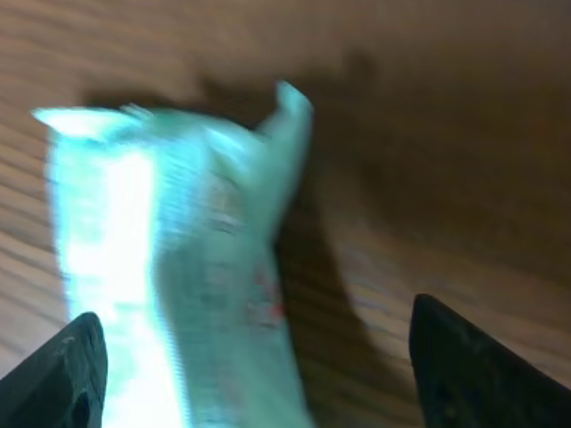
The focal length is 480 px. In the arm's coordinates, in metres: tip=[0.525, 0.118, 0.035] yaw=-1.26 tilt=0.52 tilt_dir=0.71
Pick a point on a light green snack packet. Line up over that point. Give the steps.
Light green snack packet: pixel (174, 182)
Spot straight below the gripper: (267, 312)
Gap right in the picture ≈ -0.021 m
Gap up in the picture ≈ 0.033 m
Picture right, in the arm's axes = (cos(yaw), sin(yaw)) = (cos(-1.26), sin(-1.26)) = (0.306, -0.952)
Picture up, in the arm's axes = (-sin(yaw), cos(yaw)) = (0.952, 0.306)
Move = gap right · picture right + gap up · picture up = -0.021 · (0.306, -0.952) + 0.033 · (0.952, 0.306) = (0.025, 0.030) m
Goal = tip + move = (0.525, 0.118) + (0.025, 0.030) = (0.550, 0.148) m
Distance to move = √(0.025² + 0.030²) = 0.039 m
Lined up before the move (within 0.02 m)? 0.039 ≥ 0.02, so no
